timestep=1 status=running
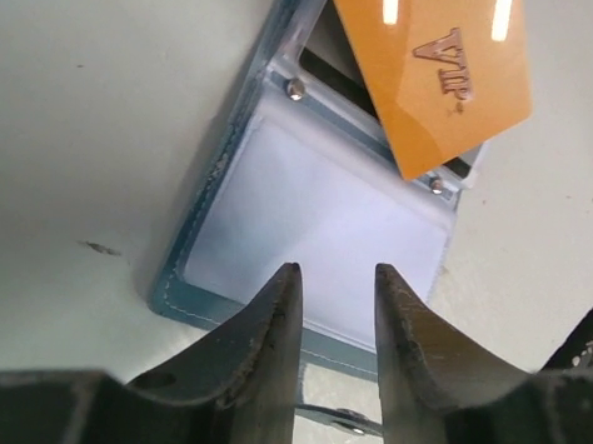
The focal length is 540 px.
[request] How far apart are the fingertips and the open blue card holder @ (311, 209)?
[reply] 30 mm
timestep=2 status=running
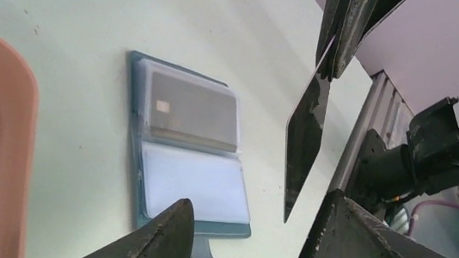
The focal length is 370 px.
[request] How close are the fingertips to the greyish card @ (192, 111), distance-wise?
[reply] 184 mm
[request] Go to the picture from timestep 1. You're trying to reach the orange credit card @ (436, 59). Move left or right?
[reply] Right
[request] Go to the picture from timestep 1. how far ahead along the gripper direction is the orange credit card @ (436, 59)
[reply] 62 mm
